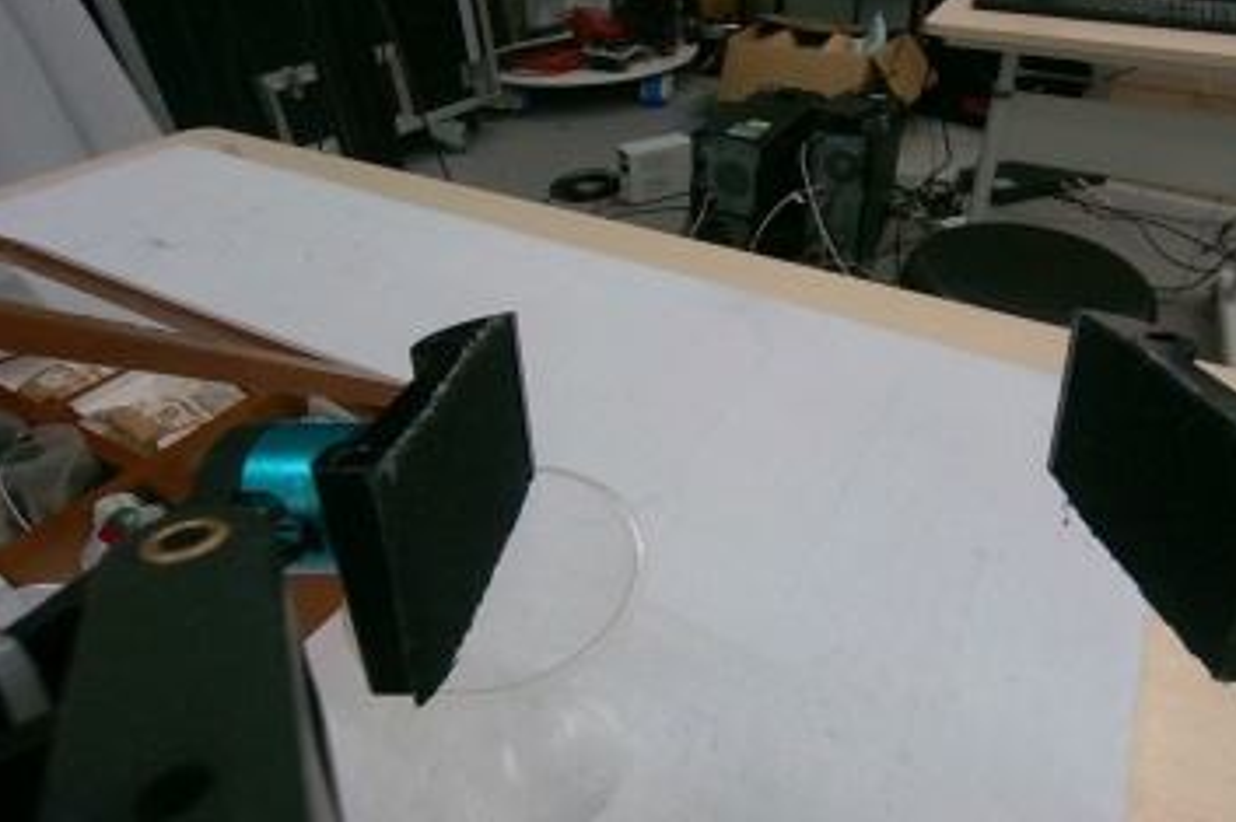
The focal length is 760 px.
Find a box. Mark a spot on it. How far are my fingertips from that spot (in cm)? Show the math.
Where the fingertips would meet: at (791, 445), depth ≈ 11.2 cm
Box: at (789, 54), depth ≈ 257.9 cm
Forward = object depth − fingertip depth = 257.9 − 11.2 = 246.7 cm
Right of the fingertips ≈ 18.8 cm
Down from the fingertips ≈ -118.6 cm
Straight-line distance = √(forward² + right² + down²) = √(246.7² + 18.8² + (-118.6)²) = 274.4 cm
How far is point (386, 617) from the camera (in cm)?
7.4
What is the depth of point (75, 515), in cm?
24.9
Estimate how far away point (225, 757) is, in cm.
4.7
